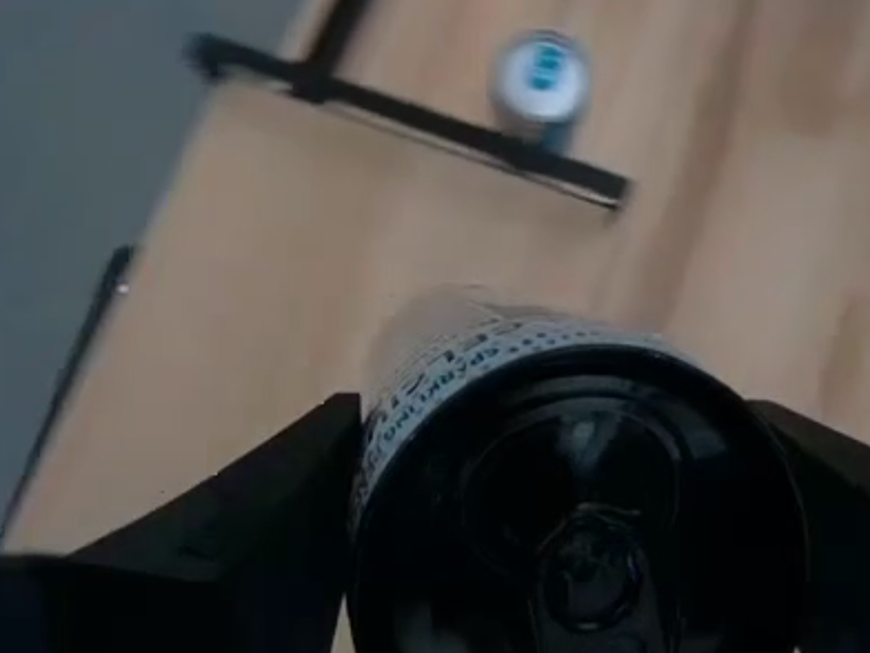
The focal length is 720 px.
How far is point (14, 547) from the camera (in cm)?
29.3
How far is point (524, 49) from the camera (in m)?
0.370
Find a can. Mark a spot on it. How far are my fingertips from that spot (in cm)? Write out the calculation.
Where the fingertips would meet: at (573, 439), depth: about 11.0 cm
Can: at (542, 63), depth: about 36.8 cm
Ahead = object depth - fingertip depth = 36.8 - 11.0 = 25.8 cm
Right of the fingertips: about 0.8 cm
Down from the fingertips: about -14.7 cm
Total distance = sqrt(ahead^2 + right^2 + down^2) = sqrt(25.8^2 + 0.8^2 + (-14.7)^2) = 29.7 cm
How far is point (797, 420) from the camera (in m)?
0.098
